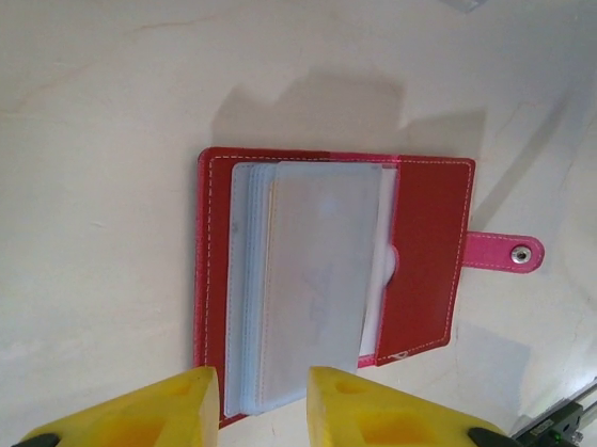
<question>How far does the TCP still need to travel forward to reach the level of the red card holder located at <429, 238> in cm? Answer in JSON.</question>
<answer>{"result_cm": 11.8}</answer>
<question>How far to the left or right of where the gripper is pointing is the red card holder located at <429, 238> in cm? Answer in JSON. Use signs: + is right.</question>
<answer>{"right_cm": 8.4}</answer>
